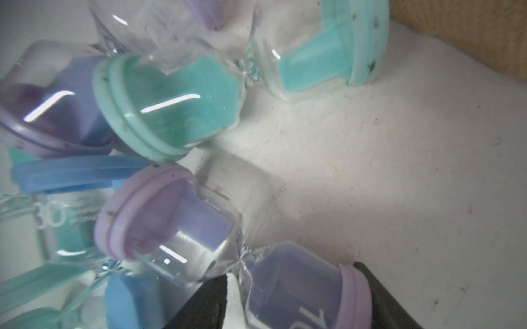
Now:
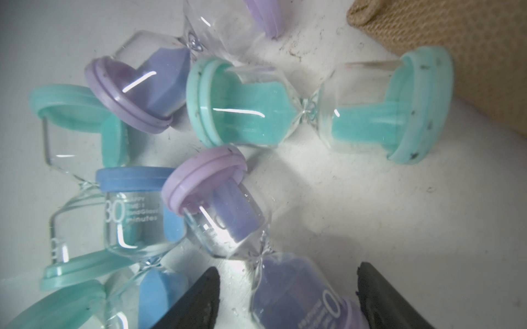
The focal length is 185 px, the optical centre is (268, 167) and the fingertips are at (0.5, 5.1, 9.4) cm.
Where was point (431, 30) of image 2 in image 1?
out of view
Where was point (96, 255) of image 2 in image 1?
[34, 272]
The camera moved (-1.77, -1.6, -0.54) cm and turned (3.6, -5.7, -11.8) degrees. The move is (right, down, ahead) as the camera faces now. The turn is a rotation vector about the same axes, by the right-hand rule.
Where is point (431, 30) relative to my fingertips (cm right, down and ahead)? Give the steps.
Match in image 1: out of view, so can't triangulate
Estimated depth ~ 8.1 cm
Right of the camera ~ 7.2 cm
Down from the camera ~ -5.6 cm
From the fingertips = (right, down, depth) - fingertips = (7.2, -5.6, 8.1) - (0.5, 5.1, 9.4) = (6.7, -10.7, -1.3) cm
Between the fingers? no
